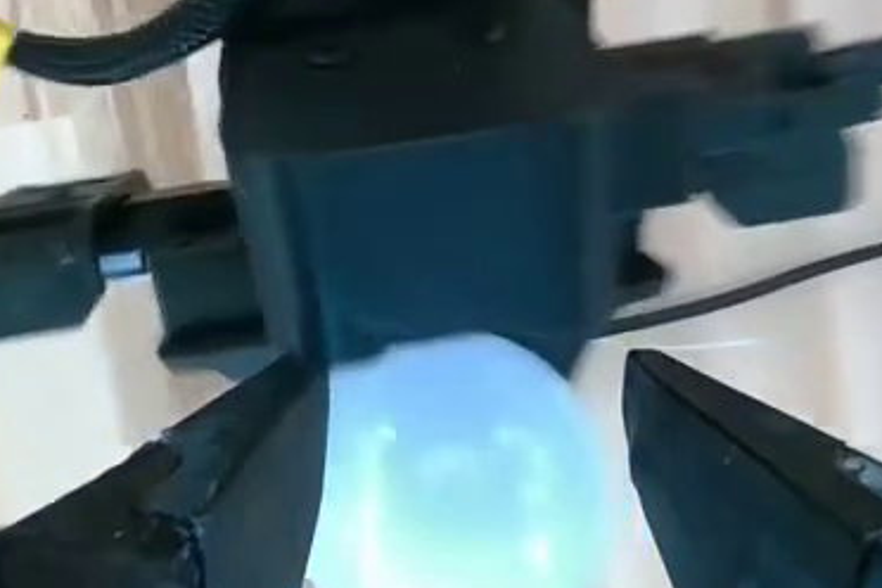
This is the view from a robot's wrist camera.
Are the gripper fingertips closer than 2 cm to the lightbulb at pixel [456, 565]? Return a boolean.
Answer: false
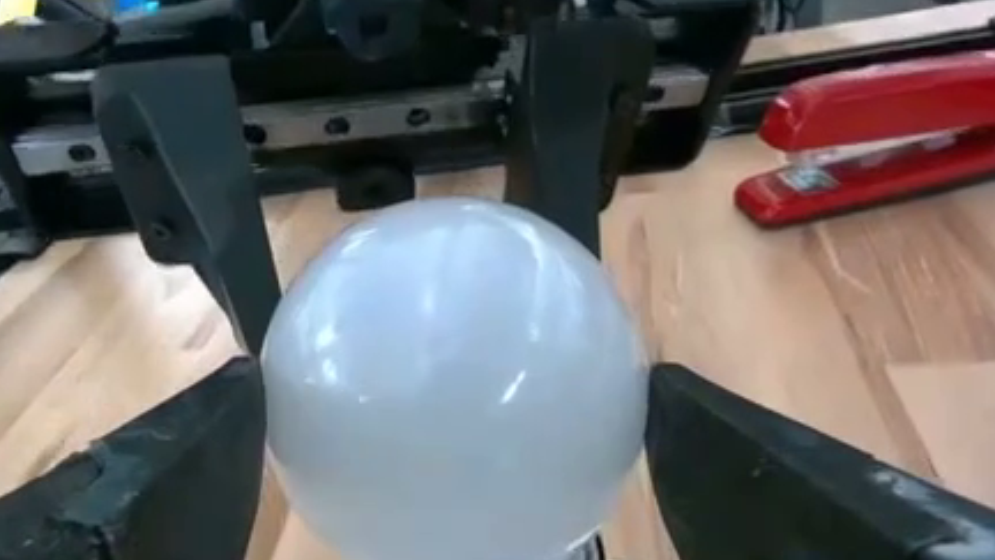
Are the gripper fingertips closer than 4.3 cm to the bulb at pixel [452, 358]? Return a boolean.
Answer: true
